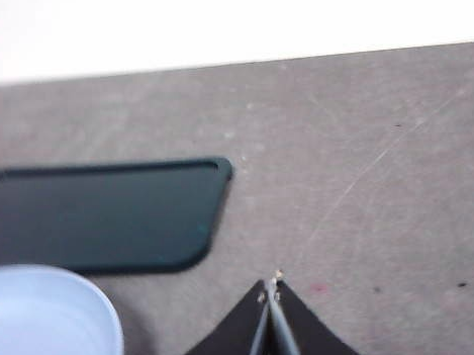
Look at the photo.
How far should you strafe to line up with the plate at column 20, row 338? Close to 6.4 inches to the left.
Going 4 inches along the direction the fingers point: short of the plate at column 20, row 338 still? Yes.
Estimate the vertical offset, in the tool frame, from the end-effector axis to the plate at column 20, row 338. It's 4.6 inches down.
